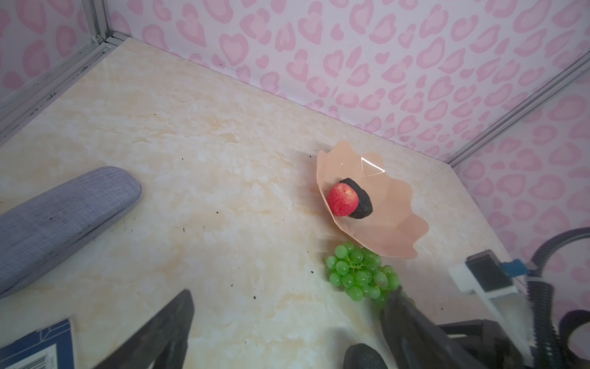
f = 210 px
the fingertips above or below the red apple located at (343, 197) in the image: below
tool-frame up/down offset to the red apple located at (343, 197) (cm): down: 9.2
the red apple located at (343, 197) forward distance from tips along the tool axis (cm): 24.5
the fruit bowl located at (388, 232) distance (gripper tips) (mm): 386
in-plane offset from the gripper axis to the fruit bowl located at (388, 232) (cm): right: 20.7 / down: 18.2
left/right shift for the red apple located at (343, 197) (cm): right: 9.8
